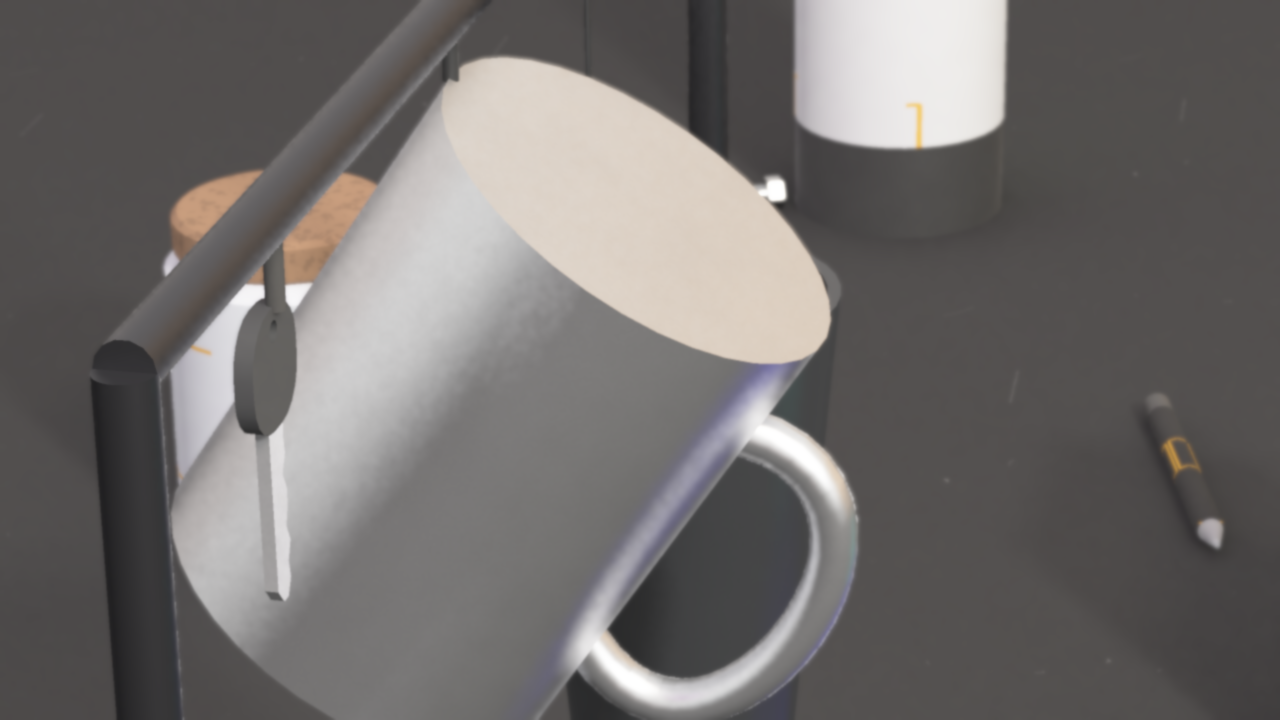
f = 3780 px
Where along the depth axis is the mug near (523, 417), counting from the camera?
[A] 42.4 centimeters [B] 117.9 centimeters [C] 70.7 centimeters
C
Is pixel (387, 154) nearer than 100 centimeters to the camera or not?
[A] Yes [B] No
B
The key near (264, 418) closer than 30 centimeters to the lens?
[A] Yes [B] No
B
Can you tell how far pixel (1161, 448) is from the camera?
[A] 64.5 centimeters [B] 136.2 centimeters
B
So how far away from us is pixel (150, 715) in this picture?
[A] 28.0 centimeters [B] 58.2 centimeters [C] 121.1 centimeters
B
